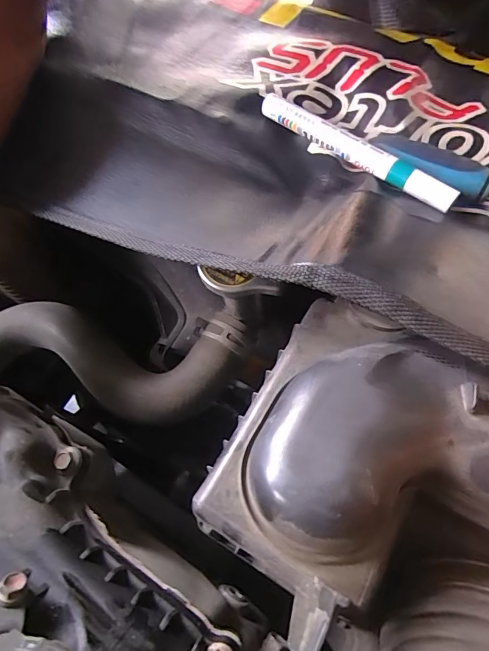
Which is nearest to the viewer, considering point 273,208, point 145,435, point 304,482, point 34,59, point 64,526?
point 304,482

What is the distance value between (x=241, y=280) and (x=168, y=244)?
4.7 centimetres

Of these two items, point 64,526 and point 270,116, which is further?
point 270,116

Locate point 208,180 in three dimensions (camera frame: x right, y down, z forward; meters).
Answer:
(-0.024, -0.096, 0.269)

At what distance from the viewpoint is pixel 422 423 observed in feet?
0.54

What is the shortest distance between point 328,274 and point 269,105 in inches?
6.28

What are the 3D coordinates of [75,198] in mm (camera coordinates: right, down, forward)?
(-111, -84, 268)

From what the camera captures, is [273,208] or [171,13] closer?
[273,208]

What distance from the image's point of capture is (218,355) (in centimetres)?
29.8

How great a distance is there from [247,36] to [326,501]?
0.37 metres

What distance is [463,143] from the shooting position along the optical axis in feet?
0.91

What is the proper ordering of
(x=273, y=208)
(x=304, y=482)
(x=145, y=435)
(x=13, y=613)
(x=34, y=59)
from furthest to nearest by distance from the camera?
1. (x=145, y=435)
2. (x=34, y=59)
3. (x=273, y=208)
4. (x=13, y=613)
5. (x=304, y=482)

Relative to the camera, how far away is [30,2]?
0.881 ft

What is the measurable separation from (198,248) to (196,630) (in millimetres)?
198

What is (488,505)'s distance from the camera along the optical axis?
0.549 feet

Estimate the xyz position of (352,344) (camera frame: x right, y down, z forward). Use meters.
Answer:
(0.059, 0.010, 0.222)

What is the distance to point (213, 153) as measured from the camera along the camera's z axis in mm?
276

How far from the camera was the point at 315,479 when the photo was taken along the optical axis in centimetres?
15.3

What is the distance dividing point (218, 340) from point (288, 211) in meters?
0.11

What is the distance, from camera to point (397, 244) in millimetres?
216

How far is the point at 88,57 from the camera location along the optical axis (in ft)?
1.03

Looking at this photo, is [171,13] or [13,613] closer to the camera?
[13,613]

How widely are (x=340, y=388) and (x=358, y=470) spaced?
35 mm
